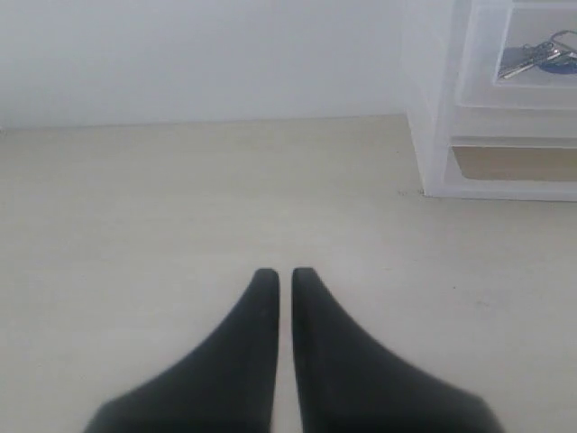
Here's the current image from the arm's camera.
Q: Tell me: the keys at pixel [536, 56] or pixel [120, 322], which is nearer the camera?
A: Pixel [120, 322]
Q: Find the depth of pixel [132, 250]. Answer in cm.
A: 43.4 cm
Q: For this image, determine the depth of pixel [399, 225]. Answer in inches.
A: 17.6 in
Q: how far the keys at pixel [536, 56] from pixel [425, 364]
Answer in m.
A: 0.316 m
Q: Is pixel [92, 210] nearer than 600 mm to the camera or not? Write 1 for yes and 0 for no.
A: 1
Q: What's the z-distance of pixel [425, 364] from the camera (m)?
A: 0.310 m
